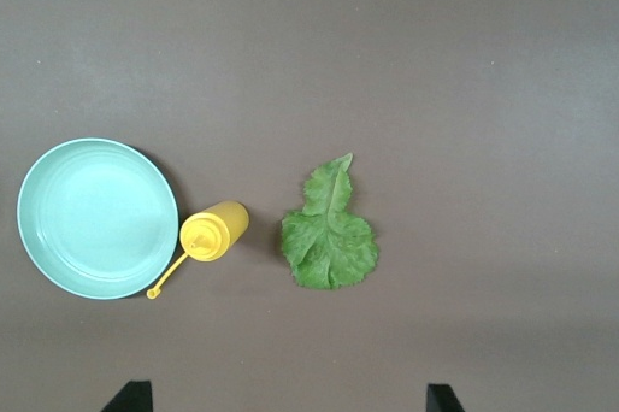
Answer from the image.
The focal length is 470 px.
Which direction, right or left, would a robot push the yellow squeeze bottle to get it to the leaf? Right.
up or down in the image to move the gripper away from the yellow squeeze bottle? Down.
